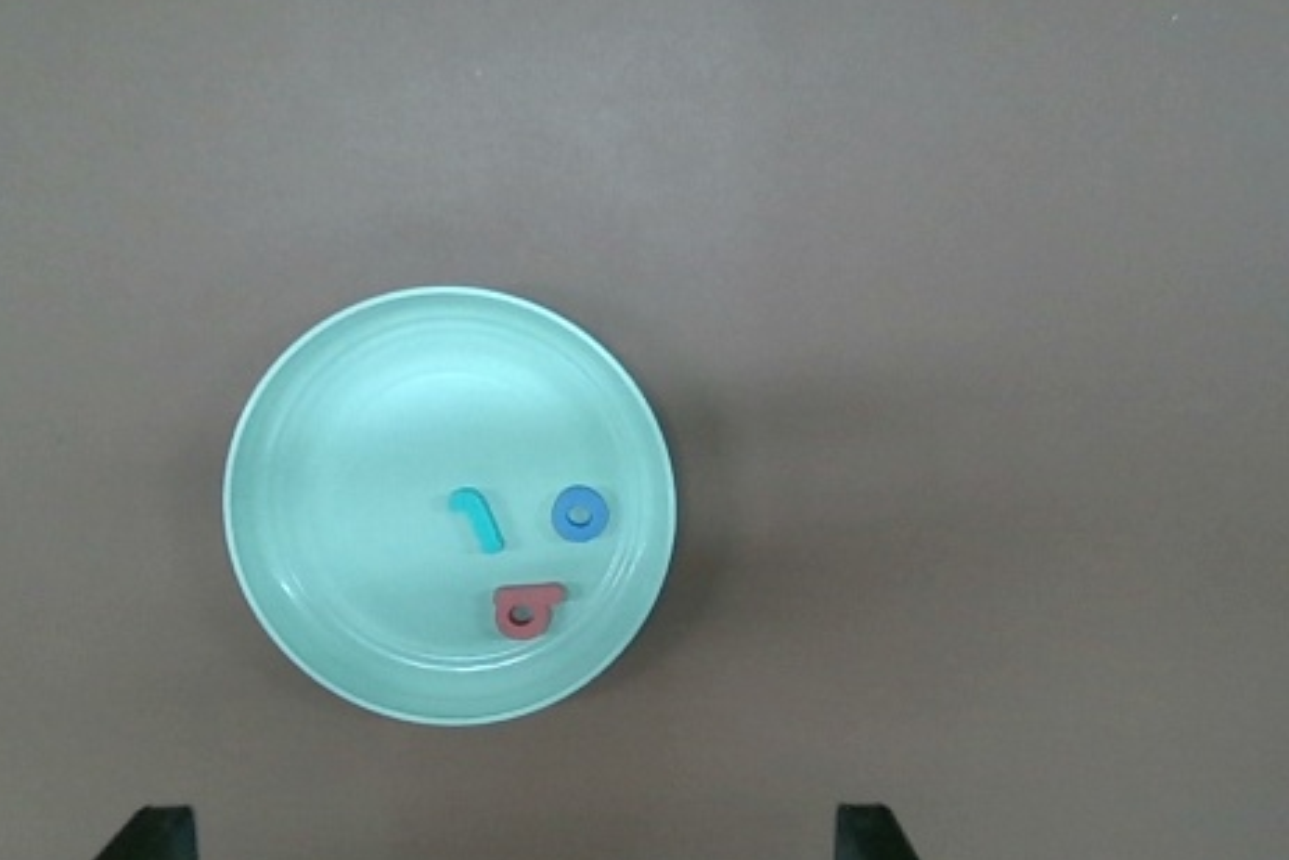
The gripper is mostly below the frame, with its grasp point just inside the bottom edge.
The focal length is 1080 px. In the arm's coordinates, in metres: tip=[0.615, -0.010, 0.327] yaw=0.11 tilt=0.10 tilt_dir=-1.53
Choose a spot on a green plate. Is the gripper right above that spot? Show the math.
Green plate: at (452, 499)
Where the gripper would land: (569, 423)
Gap right in the picture ≈ -0.054 m
Gap up in the picture ≈ -0.034 m
Picture right, in the arm's axes = (cos(yaw), sin(yaw)) = (cos(0.11), sin(0.11)) = (0.994, 0.110)
Picture up, in the arm's axes = (-sin(yaw), cos(yaw)) = (-0.110, 0.994)
Move = gap right · picture right + gap up · picture up = -0.054 · (0.994, 0.110) + (-0.034) · (-0.110, 0.994) = (-0.050, -0.040) m
Target = tip + move = (0.615, -0.010) + (-0.050, -0.040) = (0.565, -0.050) m
Distance to move = √((-0.050)² + (-0.040)²) = 0.064 m
Lined up (within 0.02 m)? 0.064 ≥ 0.02, so no
